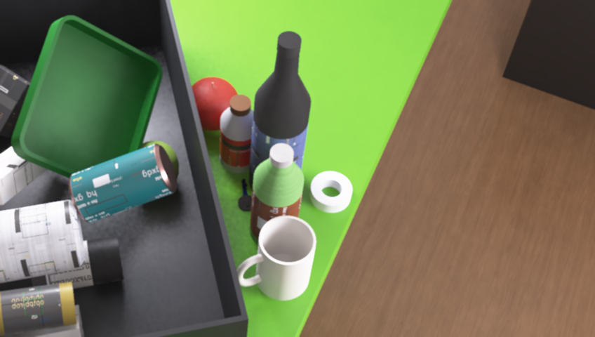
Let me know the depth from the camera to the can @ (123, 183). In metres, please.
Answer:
1.10
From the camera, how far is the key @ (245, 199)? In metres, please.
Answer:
1.31
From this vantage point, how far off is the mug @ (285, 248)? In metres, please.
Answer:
1.25
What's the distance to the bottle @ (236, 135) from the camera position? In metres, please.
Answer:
1.27
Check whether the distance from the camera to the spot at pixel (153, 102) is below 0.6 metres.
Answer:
No.
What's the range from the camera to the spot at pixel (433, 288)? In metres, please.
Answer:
2.25
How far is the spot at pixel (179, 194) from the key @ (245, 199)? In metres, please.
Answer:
0.10
